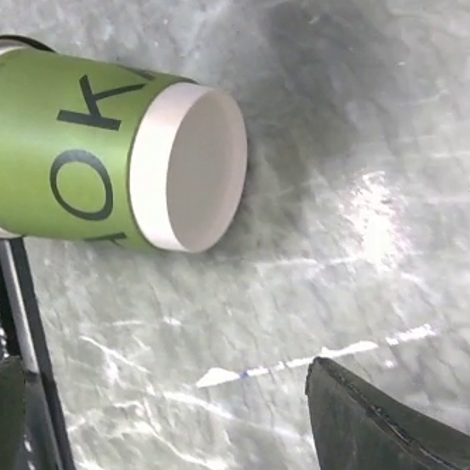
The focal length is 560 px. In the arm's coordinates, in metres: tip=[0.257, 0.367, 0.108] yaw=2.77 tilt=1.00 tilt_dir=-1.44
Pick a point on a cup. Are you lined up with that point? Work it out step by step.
Cup: pixel (54, 146)
Going straight down, the gripper lands at: (314, 339)
Error right in the picture: about -0.067 m
Error up in the picture: about 0.074 m
Picture right, in the arm's axes = (cos(yaw), sin(yaw)) = (cos(2.77), sin(2.77)) = (-0.932, 0.363)
Picture up, in the arm's axes = (-sin(yaw), cos(yaw)) = (-0.363, -0.932)
Move = error right * picture right + error up * picture up = -0.067 * (-0.932, 0.363) + 0.074 * (-0.363, -0.932) = (0.036, -0.093) m
Goal = tip + move = (0.257, 0.367) + (0.036, -0.093) = (0.293, 0.274) m
Distance to move = sqrt(0.036^2 + (-0.093)^2) = 0.100 m
Lined up (within 0.02 m)? 0.100 >= 0.02, so no
